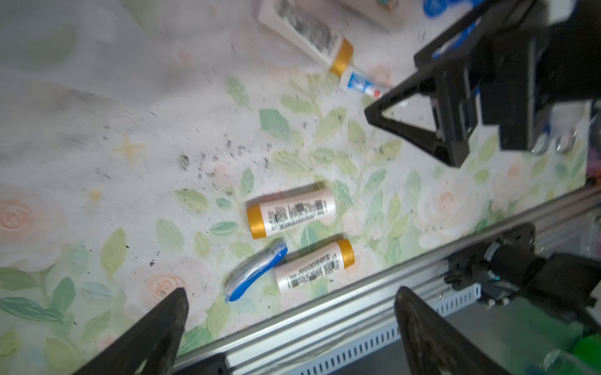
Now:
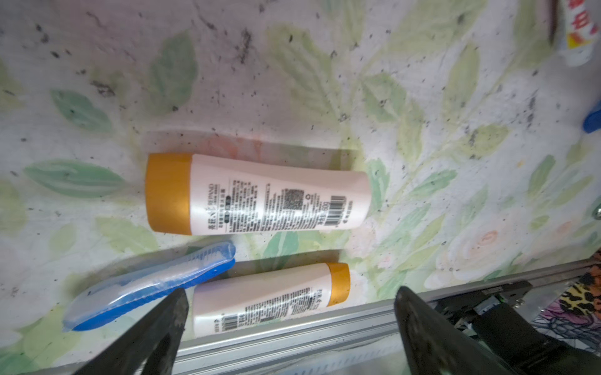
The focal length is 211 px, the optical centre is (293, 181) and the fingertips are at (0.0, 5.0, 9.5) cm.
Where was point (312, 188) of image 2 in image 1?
[305, 200]
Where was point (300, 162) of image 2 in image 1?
[300, 194]
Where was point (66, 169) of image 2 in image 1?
[220, 225]
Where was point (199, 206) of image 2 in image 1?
[266, 222]
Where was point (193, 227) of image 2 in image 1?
[266, 232]
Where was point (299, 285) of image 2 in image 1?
[322, 254]
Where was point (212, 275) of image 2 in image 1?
[279, 258]
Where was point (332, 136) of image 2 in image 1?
[309, 178]
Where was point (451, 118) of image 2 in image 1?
[361, 148]
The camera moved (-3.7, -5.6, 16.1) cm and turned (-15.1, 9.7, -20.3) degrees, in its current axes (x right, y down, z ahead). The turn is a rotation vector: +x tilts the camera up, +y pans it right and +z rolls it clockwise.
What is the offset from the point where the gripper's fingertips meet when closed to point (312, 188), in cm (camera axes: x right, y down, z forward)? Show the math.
Same point in image 1: (305, 200)
Lens distortion: small, but non-square pixels can throw off triangulation
Estimated depth ≈ 11.3 cm
Right of the camera = (x − centre x) × depth ÷ focal length = (312 − 293) × 11.3 ÷ 211 = 1.0 cm
Down from the camera = (y − centre y) × depth ÷ focal length = (188 − 181) × 11.3 ÷ 211 = 0.4 cm
From the fingertips = (right, down, depth) − fingertips = (1.0, 0.4, 11.3) − (0.0, 5.0, 9.5) = (1.0, -4.6, 1.8) cm
Would the fingertips close on that exact spot? no
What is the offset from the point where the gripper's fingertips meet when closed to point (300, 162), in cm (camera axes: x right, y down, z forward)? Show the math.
Same point in image 1: (300, 194)
Lens distortion: small
Corrected for the turn = (300, 194) rotated by (15.1, -9.7, 20.3) degrees = (269, 134)
Shift in x = 269 − 300 = -31 px
Pixels from centre = 269 − 293 = -24 px
Depth = (focal length × move right − pixels from centre × move ahead) ÷ shift = (211 × (-3.7) − (-24) × 16.1) ÷ (-31) = (-780.7 − (-386.4)) ÷ (-31) = -394.3 ÷ (-31) = 12.7 cm
Right of the camera = (x − centre x) × depth ÷ focal length = (300 − 293) × 12.7 ÷ 211 = 0.4 cm
Down from the camera = (y − centre y) × depth ÷ focal length = (162 − 181) × 12.7 ÷ 211 = -1.1 cm
From the fingertips = (right, down, depth) − fingertips = (0.4, -1.1, 12.7) − (0.0, 5.0, 9.5) = (0.4, -6.1, 3.2) cm
Would the fingertips close on that exact spot? no
